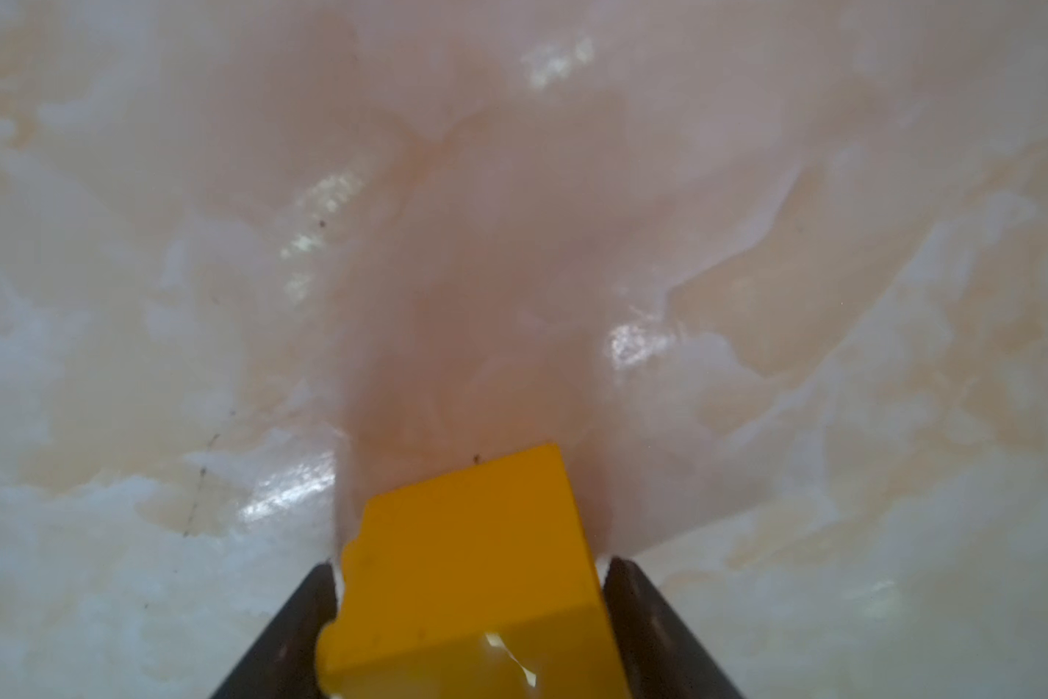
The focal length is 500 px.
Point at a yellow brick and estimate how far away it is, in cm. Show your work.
Pixel: (467, 651)
Endpoints: (318, 673), (601, 597)
Size in the image = √((601 − 318)² + (673 − 597)²) = 293 px
True size ≈ 4.2 cm
Depth = focal length × true size / size in the image = 500 × 4.2 / 293 = 7.2 cm
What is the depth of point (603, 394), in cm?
8.9
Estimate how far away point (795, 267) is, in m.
0.081
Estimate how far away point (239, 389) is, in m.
0.088
